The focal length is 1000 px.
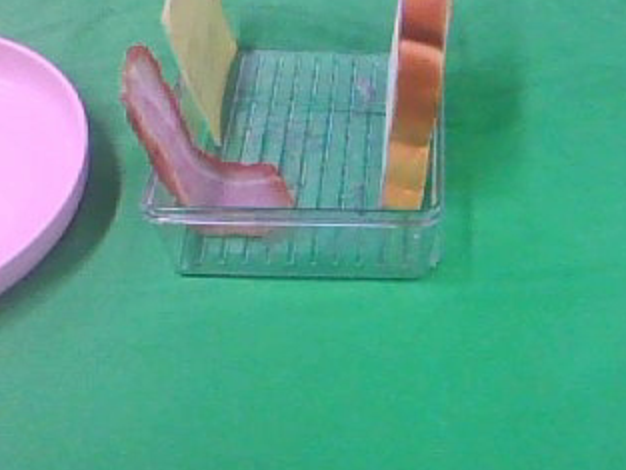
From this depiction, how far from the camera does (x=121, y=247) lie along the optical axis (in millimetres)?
493

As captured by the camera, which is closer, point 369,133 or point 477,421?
point 477,421

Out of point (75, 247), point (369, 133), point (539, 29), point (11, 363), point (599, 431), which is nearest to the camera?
point (599, 431)

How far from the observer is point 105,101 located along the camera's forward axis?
0.571 metres

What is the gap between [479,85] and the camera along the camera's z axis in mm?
564

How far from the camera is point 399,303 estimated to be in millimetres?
458

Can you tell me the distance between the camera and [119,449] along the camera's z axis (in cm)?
41.5

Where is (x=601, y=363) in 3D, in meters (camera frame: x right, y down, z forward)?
(0.126, 0.056, 0.427)

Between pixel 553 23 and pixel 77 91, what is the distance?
28.0 cm

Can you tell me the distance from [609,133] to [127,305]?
26.6 centimetres

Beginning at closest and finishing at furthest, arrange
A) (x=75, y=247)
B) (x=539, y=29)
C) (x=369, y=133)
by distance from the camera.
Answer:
(x=75, y=247)
(x=369, y=133)
(x=539, y=29)

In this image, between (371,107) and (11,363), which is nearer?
(11,363)

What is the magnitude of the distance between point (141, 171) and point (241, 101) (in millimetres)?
74

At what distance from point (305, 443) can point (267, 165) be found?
0.545ft

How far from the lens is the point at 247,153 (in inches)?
21.08

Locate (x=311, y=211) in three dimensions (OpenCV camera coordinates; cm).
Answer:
(-0.1, -1.0, 44.0)

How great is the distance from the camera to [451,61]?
22.81 inches

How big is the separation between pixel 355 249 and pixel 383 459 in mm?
101

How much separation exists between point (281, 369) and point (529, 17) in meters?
0.292

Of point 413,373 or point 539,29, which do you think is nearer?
point 413,373

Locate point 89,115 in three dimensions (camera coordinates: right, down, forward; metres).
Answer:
(-0.122, -0.065, 0.564)

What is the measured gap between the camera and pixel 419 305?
0.456 meters

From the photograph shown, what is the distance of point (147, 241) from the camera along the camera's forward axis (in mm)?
495
